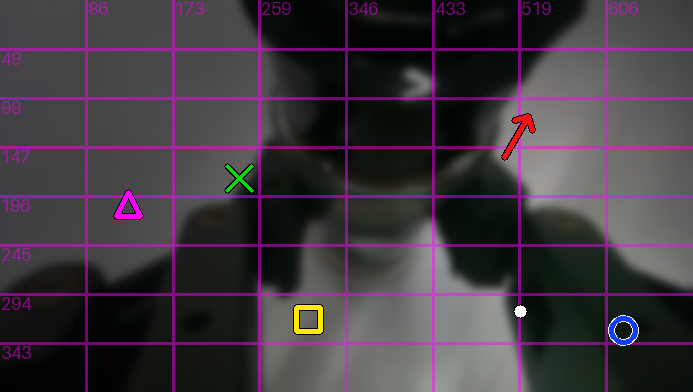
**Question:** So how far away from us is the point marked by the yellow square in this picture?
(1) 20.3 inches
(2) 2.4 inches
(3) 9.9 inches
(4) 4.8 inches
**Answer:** (4) 4.8 inches

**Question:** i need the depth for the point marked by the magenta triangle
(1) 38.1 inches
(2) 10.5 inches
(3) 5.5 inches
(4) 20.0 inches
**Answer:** (3) 5.5 inches

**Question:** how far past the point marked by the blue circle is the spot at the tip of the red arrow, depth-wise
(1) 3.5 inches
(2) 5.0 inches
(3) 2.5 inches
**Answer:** (2) 5.0 inches

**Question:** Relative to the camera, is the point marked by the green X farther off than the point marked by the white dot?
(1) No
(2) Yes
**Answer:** (2) Yes

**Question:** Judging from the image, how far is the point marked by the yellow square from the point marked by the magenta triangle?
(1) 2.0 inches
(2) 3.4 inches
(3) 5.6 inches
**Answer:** (2) 3.4 inches

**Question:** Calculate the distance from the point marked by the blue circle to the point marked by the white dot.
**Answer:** 0.8 inches

